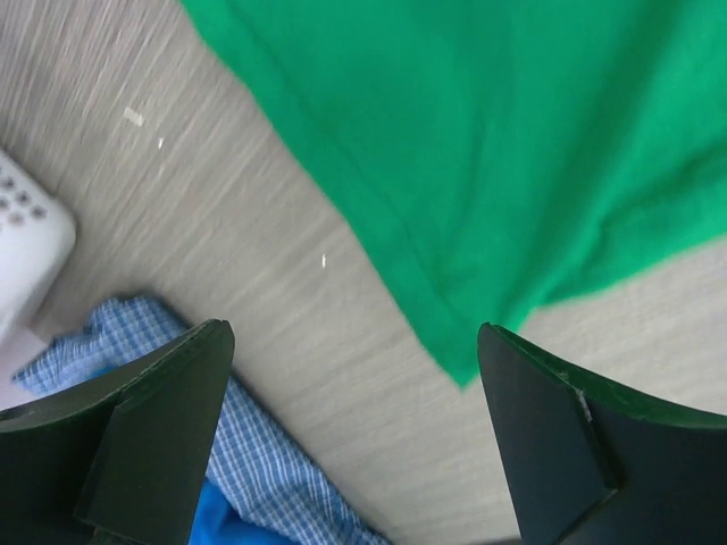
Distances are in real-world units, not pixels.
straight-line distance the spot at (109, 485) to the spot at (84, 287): 276 mm.
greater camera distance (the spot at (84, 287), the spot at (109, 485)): The spot at (84, 287).
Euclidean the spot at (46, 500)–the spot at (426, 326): 180 mm.
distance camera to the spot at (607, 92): 150 mm.
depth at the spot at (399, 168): 188 mm.
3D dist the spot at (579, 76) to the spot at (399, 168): 73 mm.
